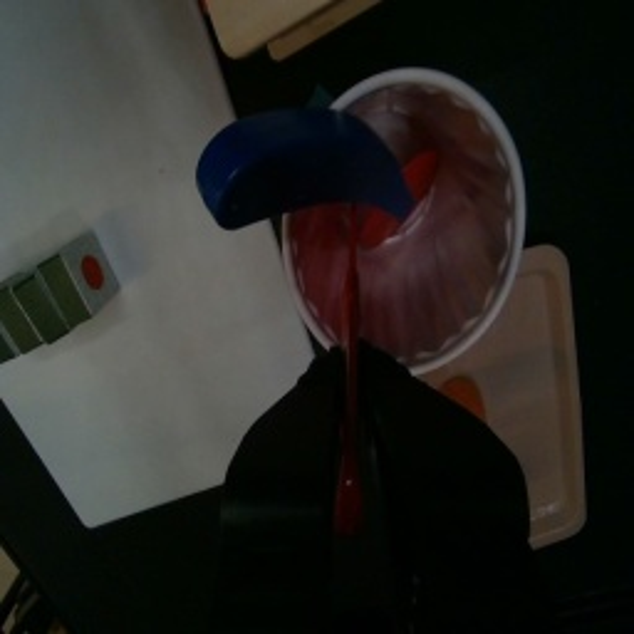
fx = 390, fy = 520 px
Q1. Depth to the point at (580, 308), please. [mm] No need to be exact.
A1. The camera sees the point at (580, 308) at a depth of 297 millimetres.

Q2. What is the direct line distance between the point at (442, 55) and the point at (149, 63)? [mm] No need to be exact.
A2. A straight line from the point at (442, 55) to the point at (149, 63) would be 188 millimetres long.

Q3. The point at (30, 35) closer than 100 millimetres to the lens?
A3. no

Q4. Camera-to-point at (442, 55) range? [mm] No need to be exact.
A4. The estimated depth of the point at (442, 55) from the camera is 247 millimetres.

